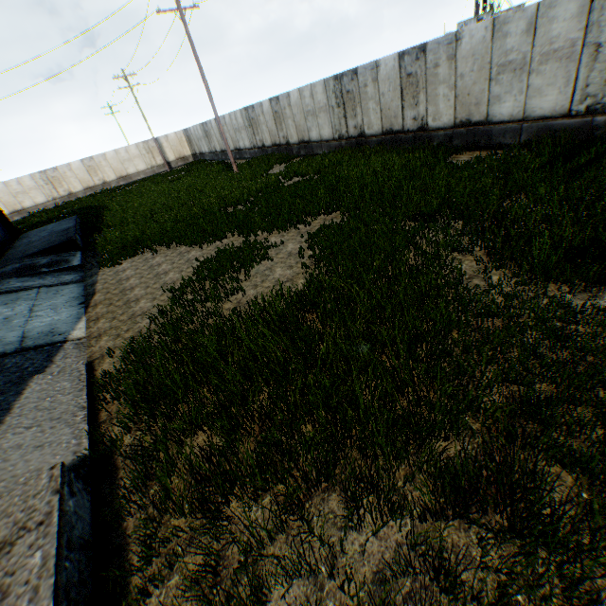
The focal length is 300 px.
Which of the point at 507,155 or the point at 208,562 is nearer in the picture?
the point at 208,562

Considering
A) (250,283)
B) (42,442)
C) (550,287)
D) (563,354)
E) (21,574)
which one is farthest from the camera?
(250,283)

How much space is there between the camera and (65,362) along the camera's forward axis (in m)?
6.04

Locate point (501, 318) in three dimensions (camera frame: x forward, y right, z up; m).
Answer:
(4.26, 2.79, -0.22)

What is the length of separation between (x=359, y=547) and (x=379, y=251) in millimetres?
5307

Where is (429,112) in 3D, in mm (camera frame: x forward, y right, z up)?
(12305, 5133, 7748)

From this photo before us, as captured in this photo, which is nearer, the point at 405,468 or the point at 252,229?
the point at 405,468

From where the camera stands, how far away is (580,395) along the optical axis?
2994 millimetres

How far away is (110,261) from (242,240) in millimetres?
5707

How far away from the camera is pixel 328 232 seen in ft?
26.2

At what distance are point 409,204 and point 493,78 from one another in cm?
647

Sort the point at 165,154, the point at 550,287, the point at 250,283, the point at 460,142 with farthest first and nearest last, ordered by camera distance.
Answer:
the point at 165,154 > the point at 460,142 > the point at 250,283 > the point at 550,287

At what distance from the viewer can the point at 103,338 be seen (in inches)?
263

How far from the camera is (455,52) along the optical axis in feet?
34.7

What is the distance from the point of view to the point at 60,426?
14.3 ft

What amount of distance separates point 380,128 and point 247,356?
47.6 feet

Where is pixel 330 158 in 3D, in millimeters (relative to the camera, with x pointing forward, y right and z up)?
(14906, 1374, 7104)

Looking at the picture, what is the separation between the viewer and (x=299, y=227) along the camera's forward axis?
9.44 m

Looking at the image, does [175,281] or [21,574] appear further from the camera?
[175,281]

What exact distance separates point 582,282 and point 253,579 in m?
5.36

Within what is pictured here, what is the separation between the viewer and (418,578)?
2.34 metres

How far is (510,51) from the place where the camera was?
370 inches

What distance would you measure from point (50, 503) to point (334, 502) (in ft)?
8.86
